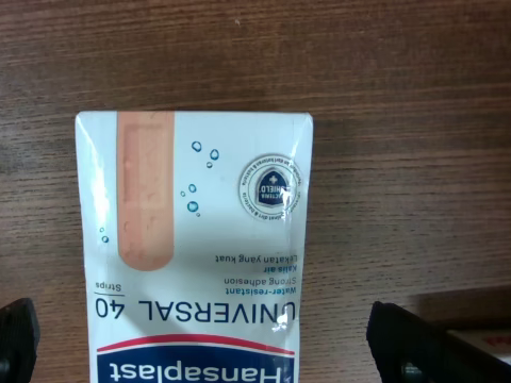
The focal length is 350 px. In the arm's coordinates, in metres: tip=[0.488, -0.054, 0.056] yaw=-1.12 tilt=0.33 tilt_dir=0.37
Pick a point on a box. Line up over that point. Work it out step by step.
Box: pixel (193, 234)
Going straight down, the gripper lands at: (209, 284)
Gap right in the picture ≈ -0.006 m
Gap up in the picture ≈ 0.017 m
Picture right, in the arm's axes = (cos(yaw), sin(yaw)) = (cos(-1.12), sin(-1.12)) = (0.436, -0.900)
Picture up, in the arm's axes = (-sin(yaw), cos(yaw)) = (0.900, 0.436)
Move = gap right × picture right + gap up × picture up = -0.006 × (0.436, -0.900) + 0.017 × (0.900, 0.436) = (0.013, 0.013) m
Goal = tip + move = (0.488, -0.054) + (0.013, 0.013) = (0.501, -0.041) m
Length of the move = √(0.013² + 0.013²) = 0.018 m
Lined up before the move (within 0.02 m)? 0.018 < 0.02, so yes
